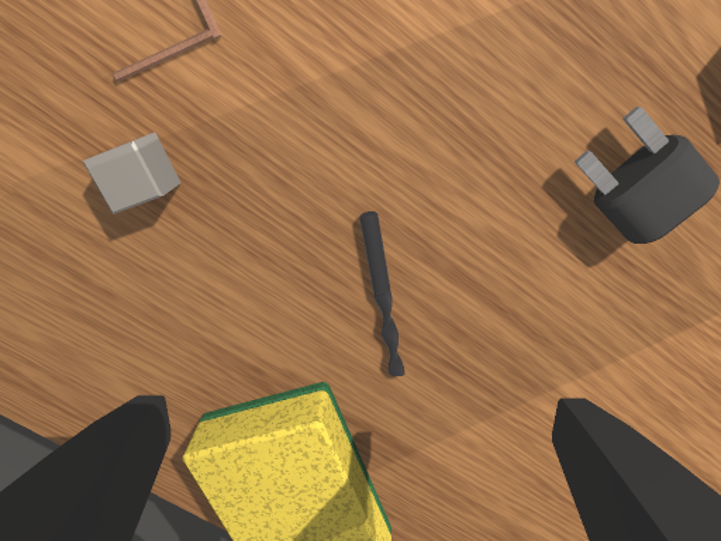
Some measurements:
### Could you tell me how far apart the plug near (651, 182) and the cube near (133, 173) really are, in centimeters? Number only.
19.1

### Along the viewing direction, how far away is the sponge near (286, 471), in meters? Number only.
0.237

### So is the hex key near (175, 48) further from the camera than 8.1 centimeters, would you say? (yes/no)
Yes

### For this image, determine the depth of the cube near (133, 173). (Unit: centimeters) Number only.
19.2

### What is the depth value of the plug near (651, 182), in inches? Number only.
7.3

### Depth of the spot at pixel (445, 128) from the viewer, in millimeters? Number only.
204

